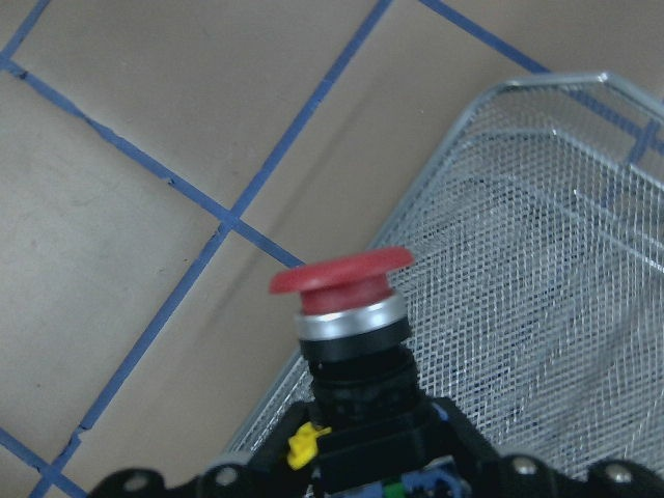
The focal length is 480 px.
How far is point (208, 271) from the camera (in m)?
0.38
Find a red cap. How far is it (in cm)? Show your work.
Location: (349, 282)
Opposite edges: (338, 258), (349, 308)
Apparent span = sqrt((349 - 338)^2 + (308 - 258)^2) = 51 px
Real span ≈ 1.5 cm
Depth = focal length * real span / apparent span = 480 * 1.5 / 51 = 14.1 cm
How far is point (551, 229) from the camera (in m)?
0.37
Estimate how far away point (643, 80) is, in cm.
38.0
